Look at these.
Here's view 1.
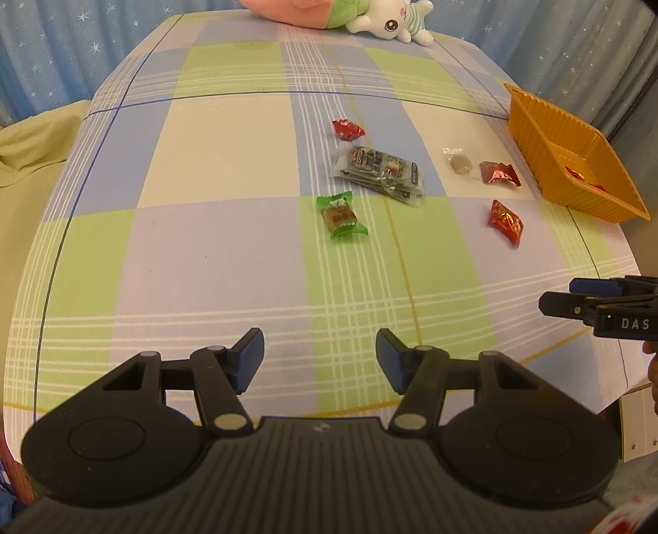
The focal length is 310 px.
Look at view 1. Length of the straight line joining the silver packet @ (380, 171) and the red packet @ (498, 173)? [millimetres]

161

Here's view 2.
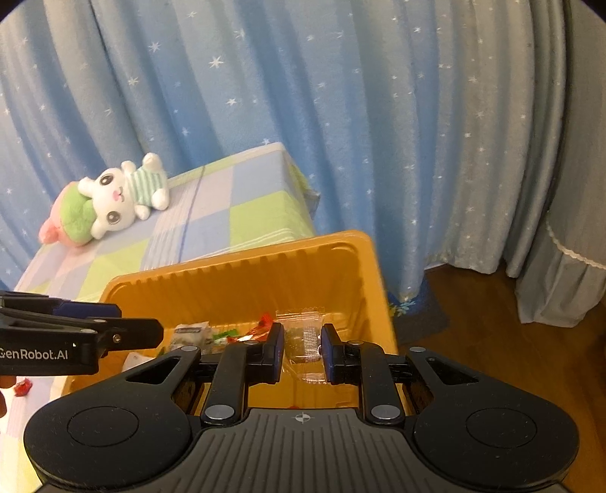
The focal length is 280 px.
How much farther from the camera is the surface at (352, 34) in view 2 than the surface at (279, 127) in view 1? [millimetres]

195

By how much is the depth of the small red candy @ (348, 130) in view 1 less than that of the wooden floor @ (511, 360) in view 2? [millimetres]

493

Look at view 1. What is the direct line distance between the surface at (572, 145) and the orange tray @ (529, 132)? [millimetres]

200

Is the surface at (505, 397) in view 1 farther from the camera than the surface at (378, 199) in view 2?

No.

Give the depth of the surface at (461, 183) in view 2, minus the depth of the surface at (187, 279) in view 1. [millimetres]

652

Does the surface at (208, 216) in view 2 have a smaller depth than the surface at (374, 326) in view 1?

No.

